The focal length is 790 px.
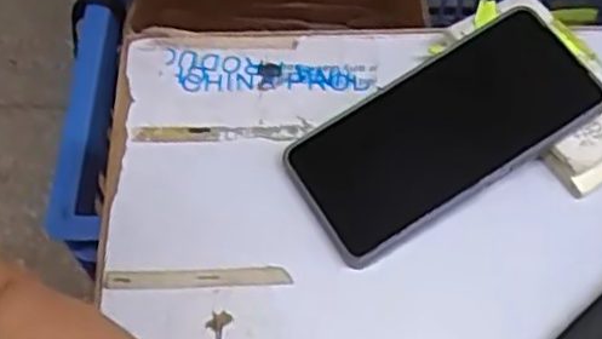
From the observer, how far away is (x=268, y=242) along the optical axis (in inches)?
16.33

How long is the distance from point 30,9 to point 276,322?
3.733ft

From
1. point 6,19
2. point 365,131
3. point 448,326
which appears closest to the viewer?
point 448,326

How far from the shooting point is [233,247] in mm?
414

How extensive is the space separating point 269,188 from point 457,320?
0.121 m

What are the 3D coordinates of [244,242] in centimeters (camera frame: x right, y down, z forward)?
(-2.9, 3.8, 41.5)

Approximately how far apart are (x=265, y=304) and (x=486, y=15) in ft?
0.680

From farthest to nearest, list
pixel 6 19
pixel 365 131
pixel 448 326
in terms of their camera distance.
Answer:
1. pixel 6 19
2. pixel 365 131
3. pixel 448 326

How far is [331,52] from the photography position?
1.545 ft

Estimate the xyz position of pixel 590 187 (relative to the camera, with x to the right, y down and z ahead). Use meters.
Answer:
(0.157, 0.010, 0.425)

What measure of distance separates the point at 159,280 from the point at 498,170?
0.597 feet

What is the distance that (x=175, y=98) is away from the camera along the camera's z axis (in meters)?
0.456

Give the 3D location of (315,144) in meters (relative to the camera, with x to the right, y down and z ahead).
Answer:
(0.008, -0.014, 0.431)

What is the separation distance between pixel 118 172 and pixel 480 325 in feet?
0.679

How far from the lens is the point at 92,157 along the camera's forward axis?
749 mm

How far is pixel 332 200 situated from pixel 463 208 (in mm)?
69

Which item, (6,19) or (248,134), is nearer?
(248,134)

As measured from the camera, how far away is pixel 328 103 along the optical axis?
1.478 ft

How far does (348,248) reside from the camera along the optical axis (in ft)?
1.332

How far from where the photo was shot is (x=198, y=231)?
0.419 metres

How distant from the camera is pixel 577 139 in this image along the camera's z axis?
419 mm

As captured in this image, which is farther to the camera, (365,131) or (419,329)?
(365,131)
